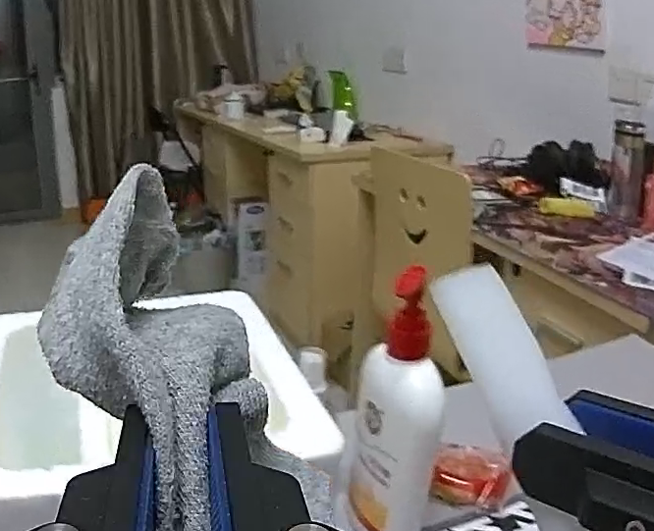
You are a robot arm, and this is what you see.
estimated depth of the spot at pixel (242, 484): 9 centimetres.
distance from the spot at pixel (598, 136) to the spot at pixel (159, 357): 159 centimetres.
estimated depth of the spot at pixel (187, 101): 333 centimetres.
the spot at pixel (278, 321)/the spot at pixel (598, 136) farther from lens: The spot at pixel (278, 321).
